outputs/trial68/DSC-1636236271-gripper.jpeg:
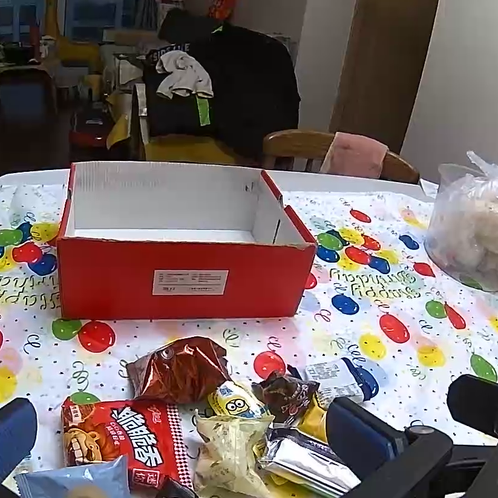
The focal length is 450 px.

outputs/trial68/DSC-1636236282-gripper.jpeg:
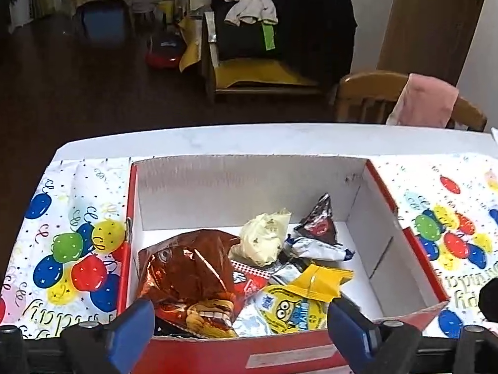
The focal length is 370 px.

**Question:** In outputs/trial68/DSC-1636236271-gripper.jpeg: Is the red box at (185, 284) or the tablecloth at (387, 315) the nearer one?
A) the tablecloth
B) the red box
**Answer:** B

